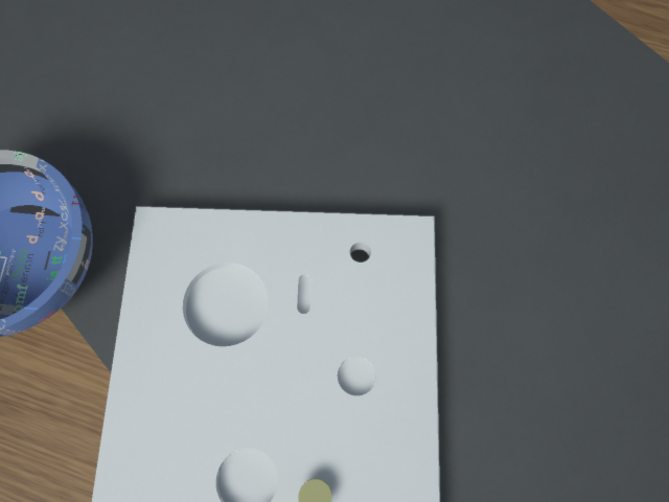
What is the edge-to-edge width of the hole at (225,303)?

approximately 4.0 cm

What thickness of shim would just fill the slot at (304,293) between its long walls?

approximately 0.6 cm

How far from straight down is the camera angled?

approximately 18 deg

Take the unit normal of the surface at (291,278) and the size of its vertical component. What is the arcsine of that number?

approximately 90 deg

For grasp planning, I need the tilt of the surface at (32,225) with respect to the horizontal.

approximately 0 deg

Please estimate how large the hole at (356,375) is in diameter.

approximately 1.8 cm

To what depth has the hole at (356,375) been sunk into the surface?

approximately 0.4 cm

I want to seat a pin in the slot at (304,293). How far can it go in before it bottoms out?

approximately 0.4 cm

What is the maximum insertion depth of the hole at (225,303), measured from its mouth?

approximately 0.7 cm

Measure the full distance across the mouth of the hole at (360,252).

approximately 1.0 cm

